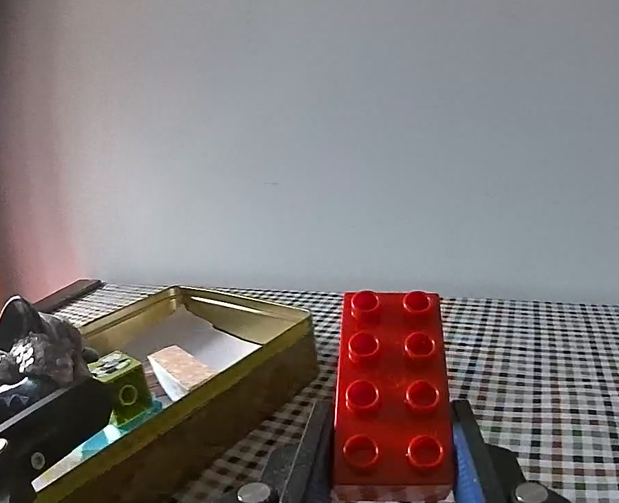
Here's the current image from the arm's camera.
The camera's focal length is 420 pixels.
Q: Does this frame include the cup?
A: No
